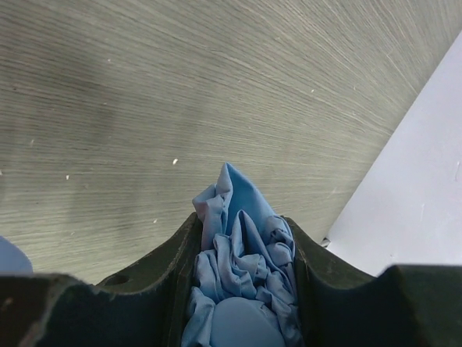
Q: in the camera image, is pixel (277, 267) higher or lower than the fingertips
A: Lower.
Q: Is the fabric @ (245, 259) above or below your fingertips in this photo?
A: Below.
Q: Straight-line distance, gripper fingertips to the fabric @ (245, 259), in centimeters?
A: Approximately 4.5 cm.
